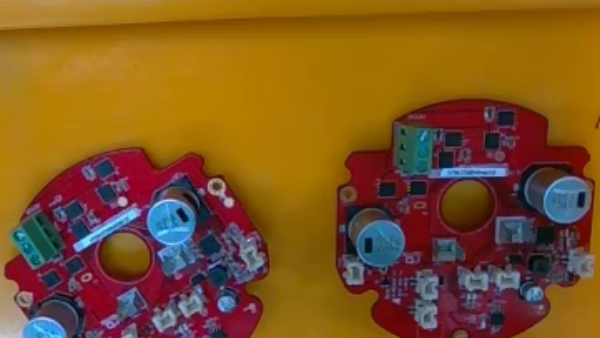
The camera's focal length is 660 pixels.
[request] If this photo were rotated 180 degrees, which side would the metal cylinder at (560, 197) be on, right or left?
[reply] left
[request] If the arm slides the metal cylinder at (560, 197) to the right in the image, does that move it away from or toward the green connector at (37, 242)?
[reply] away from
